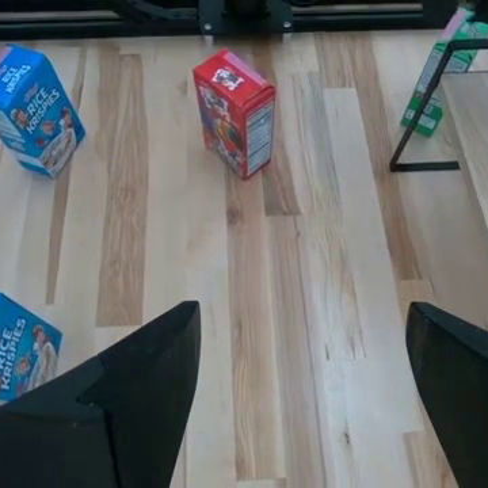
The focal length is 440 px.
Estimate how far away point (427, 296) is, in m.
0.46
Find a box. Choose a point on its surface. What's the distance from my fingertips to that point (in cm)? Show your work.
Where the fingertips would meet: pixel (307, 321), depth ~ 10.9 cm
Box: pixel (18, 95), depth ~ 40.9 cm
Forward = object depth - fingertip depth = 40.9 - 10.9 = 30.0 cm
Right of the fingertips ~ -24.3 cm
Down from the fingertips ~ -16.1 cm
Total distance = sqrt(forward**2 + right**2 + down**2) = sqrt(30.0**2 + (-24.3)**2 + (-16.1)**2) = 41.8 cm
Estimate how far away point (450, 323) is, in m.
0.09
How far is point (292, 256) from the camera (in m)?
0.48
